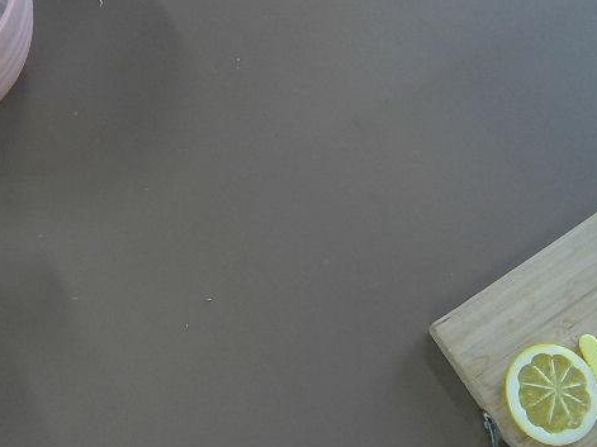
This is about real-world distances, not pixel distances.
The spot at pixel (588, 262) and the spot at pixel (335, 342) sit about 18cm from each other.
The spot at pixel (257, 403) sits 38cm from the camera.
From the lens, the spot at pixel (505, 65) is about 45cm away.
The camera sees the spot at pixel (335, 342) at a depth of 39cm.
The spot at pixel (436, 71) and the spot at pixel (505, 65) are 5cm apart.
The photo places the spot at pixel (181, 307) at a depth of 40cm.
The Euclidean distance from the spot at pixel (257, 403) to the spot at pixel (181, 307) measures 8cm.
